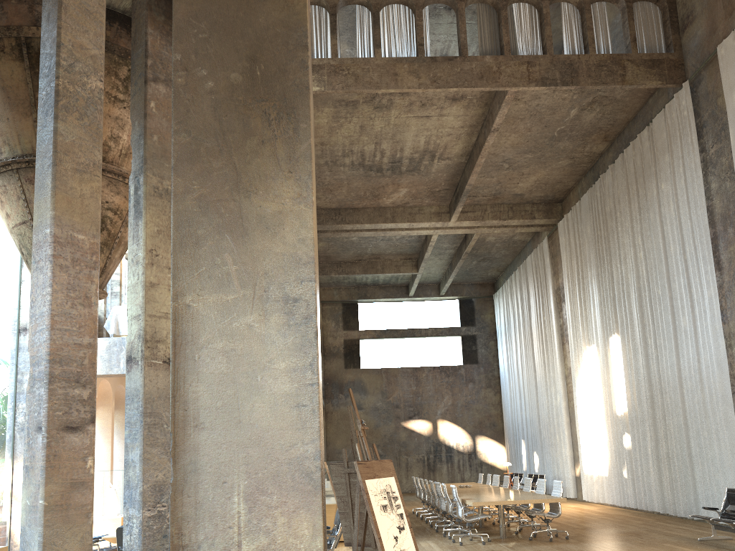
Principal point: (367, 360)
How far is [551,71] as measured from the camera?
12724 mm

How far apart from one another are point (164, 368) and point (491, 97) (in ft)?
36.2

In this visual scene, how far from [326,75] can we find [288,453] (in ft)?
33.3

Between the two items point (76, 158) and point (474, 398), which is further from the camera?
point (474, 398)

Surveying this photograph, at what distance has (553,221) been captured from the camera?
66.2 ft

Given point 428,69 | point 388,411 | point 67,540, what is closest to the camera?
point 67,540

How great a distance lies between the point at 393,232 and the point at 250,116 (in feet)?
52.0

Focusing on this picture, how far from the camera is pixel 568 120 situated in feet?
49.6

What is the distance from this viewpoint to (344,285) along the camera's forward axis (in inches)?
1121

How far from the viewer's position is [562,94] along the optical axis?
14.0m

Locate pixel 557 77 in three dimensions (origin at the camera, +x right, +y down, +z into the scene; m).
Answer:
(3.82, -5.70, 12.71)

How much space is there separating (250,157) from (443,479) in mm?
24406

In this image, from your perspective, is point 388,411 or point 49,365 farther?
point 388,411

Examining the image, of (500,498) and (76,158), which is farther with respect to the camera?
(500,498)

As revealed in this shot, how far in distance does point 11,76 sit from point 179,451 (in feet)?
15.6

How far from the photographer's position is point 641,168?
14.5m

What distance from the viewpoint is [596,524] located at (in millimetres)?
13131

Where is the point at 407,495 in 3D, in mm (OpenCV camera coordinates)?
(1656, 5598, 26217)

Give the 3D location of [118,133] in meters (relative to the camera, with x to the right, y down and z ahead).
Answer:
(-2.79, -2.54, 7.05)

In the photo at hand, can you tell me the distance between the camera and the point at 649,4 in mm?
13436

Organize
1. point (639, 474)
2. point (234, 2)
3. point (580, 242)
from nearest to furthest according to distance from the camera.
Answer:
point (234, 2)
point (639, 474)
point (580, 242)

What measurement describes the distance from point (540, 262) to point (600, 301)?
5.15 meters

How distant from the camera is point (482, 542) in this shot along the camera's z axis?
10901mm
